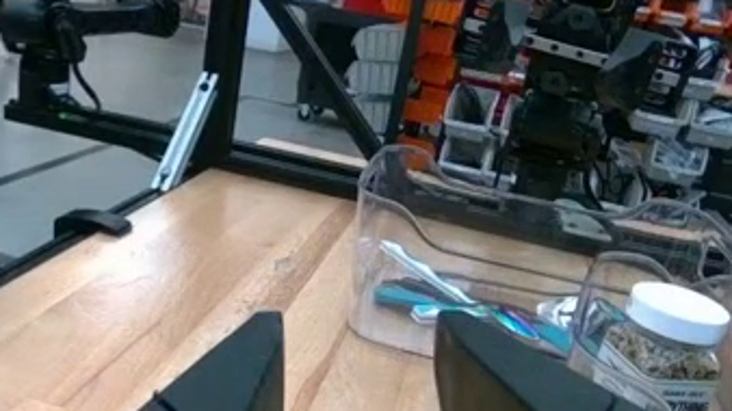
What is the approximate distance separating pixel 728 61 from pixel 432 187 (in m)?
1.793

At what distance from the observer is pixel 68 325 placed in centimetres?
43.0

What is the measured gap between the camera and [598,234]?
2.454 feet

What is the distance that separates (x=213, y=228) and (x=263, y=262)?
3.07 inches

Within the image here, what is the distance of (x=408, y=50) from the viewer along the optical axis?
2681 millimetres

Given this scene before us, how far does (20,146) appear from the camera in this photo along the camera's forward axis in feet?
10.736

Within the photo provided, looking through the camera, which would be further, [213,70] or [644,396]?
[213,70]

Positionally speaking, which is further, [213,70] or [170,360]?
[213,70]

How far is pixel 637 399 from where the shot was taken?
0.356 metres

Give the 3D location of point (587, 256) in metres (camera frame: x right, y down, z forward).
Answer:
(0.216, 0.050, 0.717)

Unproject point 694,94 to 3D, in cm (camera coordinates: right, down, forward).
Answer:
(95.2, -32.6, 216.5)

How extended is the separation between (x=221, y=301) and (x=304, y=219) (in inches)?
7.97

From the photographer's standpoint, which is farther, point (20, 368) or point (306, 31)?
point (306, 31)

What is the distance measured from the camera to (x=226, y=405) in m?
0.071

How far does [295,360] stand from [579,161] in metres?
0.420

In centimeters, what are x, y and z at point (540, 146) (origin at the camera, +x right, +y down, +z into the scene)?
(17.6, -6.1, 74.4)

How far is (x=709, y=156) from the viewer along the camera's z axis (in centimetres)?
229.5

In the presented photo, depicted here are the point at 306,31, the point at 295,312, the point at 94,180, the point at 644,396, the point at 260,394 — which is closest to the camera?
the point at 260,394

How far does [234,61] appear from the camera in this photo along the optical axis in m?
0.764

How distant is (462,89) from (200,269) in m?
2.105

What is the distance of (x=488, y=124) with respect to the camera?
246.0cm

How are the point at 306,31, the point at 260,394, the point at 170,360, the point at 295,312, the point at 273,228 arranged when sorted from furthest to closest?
the point at 306,31 > the point at 273,228 > the point at 295,312 > the point at 170,360 > the point at 260,394
